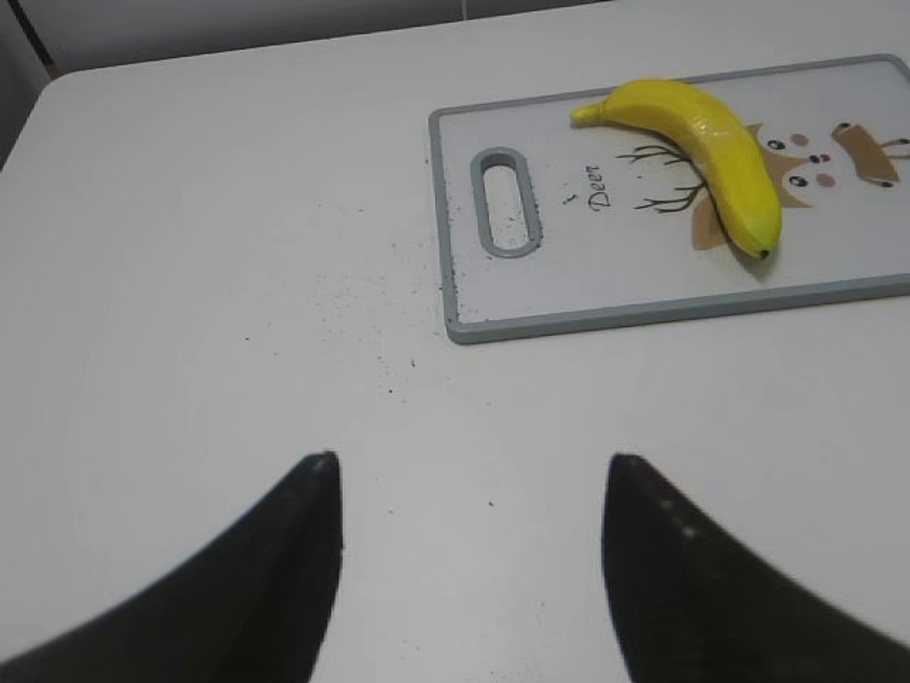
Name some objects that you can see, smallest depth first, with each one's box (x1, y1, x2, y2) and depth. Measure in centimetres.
- white cutting board: [431, 55, 910, 343]; 45.0 cm
- yellow banana: [572, 80, 782, 258]; 45.1 cm

